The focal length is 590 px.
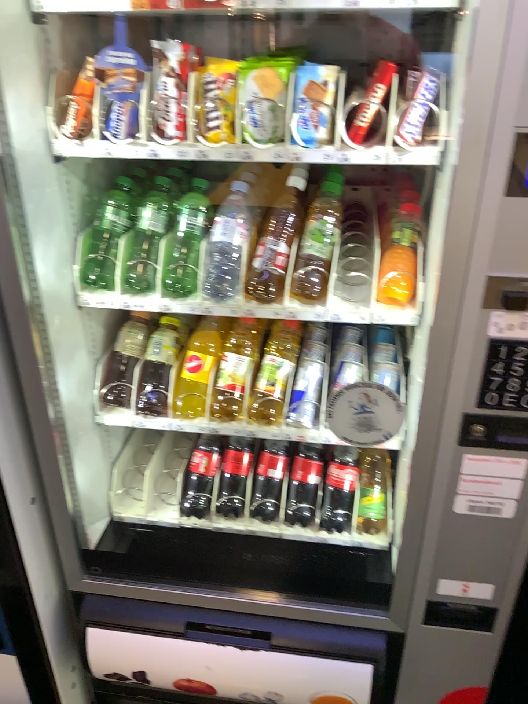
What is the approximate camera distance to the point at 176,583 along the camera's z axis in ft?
3.93

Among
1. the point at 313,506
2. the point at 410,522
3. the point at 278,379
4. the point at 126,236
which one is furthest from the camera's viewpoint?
the point at 313,506

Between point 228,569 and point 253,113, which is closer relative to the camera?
point 253,113

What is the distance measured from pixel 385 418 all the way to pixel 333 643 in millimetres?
498

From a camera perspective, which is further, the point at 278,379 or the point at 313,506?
the point at 313,506

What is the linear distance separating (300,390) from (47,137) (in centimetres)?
66

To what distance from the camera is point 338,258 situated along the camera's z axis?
1315mm

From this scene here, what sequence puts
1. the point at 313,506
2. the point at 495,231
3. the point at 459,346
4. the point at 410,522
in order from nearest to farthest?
the point at 495,231, the point at 459,346, the point at 410,522, the point at 313,506

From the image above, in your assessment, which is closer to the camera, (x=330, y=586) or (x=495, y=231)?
(x=495, y=231)

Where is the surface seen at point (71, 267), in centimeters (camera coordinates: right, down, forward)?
(-36, -15, 110)

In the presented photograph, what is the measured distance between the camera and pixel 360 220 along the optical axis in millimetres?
1505

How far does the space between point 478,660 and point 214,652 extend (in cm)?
52

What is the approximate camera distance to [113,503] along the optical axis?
1339 mm

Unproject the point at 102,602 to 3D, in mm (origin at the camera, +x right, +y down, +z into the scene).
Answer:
(-336, 538, 1222)

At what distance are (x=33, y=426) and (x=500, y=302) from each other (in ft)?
2.66

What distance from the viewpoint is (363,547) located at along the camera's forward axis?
4.12 feet

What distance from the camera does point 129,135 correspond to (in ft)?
3.21

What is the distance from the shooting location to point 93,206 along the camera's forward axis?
1.16 metres

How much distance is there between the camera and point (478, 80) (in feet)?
2.32

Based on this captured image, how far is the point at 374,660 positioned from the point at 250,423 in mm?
510

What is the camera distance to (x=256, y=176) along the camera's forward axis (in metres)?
1.40

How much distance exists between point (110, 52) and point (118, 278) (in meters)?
0.39

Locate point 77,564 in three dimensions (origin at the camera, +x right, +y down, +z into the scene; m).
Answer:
(-0.39, 0.46, 1.22)
